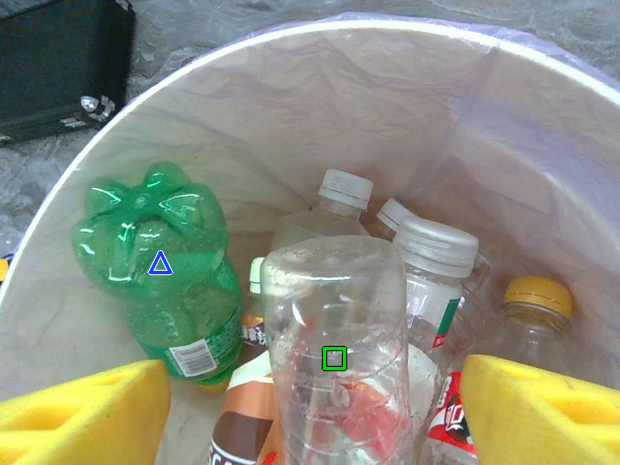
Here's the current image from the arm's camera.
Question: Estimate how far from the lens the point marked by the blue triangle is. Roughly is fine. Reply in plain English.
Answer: About 153 mm from the camera.

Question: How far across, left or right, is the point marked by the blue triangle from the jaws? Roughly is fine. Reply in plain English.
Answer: It comes to 62 mm left.

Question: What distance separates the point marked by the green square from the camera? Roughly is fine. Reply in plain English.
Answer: Roughly 147 mm from the viewpoint.

